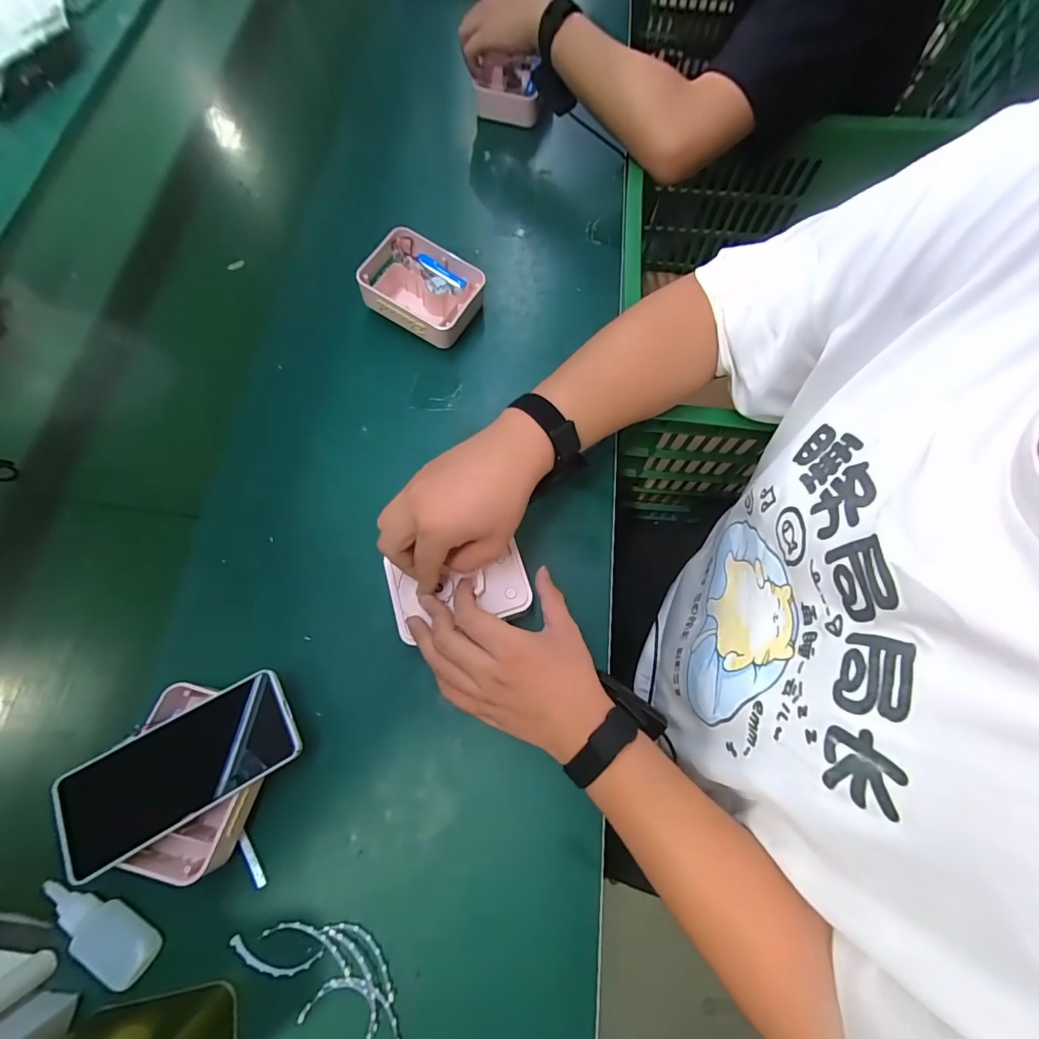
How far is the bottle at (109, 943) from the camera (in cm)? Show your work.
Opposite edges: (44, 883), (145, 971)
Physical size across the view ≈ 10.7 cm
Apparent size = √((145 − 44)² + (971 − 883)²) = 134 px
Focal length ≈ 440 px
Distance = focal length × physical size / apparent size = 440 × 10.7 / 134 = 35.1 cm
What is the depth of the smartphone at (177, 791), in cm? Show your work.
Opposite edges: (58, 839), (291, 712)
Physical size across the view ≈ 21.0 cm
Apparent size = √((291 − 58)² + (839 − 712)²) = 265 px
Distance = focal length × physical size / apparent size = 440 × 21.0 / 265 = 34.9 cm
